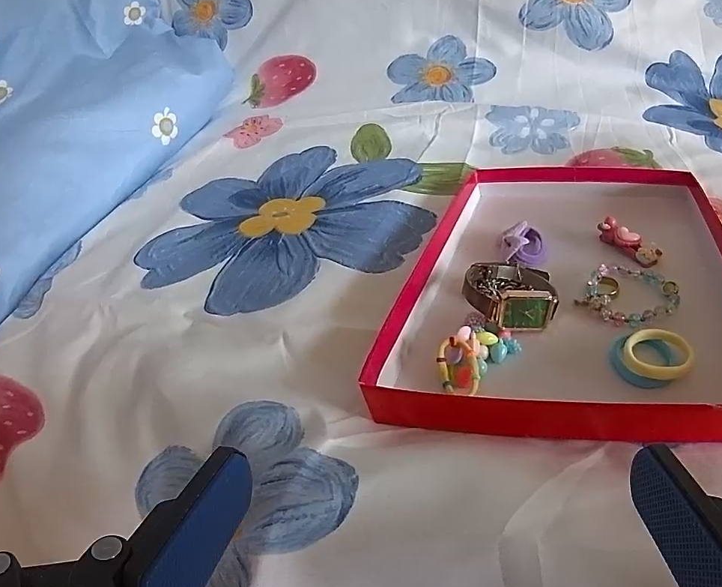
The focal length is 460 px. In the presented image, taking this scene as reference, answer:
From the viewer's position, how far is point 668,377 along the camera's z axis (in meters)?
0.191

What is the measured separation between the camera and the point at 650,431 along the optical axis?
166 millimetres

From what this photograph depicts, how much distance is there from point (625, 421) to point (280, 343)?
0.205 metres

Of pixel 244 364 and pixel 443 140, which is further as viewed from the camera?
pixel 443 140

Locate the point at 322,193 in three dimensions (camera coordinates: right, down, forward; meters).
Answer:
(-0.041, -0.101, 0.459)

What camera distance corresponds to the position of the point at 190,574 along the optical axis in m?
0.073

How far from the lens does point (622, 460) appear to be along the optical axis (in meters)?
0.170

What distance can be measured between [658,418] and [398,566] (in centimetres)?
12.4

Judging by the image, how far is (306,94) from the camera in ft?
2.094

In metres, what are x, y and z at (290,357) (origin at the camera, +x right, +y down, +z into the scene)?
(-0.044, 0.038, 0.279)

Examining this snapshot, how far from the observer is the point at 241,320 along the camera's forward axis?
318 millimetres

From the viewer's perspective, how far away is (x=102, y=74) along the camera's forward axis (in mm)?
554

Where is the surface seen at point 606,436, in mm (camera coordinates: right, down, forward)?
(108, 64, 178)

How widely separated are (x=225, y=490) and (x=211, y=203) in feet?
1.411

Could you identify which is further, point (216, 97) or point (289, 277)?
point (216, 97)

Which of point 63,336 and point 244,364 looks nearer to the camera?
point 244,364

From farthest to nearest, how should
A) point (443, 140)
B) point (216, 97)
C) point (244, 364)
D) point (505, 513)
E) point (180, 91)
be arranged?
point (216, 97)
point (180, 91)
point (443, 140)
point (244, 364)
point (505, 513)

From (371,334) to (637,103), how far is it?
1.683 ft

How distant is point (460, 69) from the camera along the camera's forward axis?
574 millimetres

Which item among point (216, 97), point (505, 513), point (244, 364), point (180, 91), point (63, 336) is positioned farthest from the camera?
point (216, 97)

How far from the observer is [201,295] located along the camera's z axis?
1.162 feet

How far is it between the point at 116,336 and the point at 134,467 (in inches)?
5.18
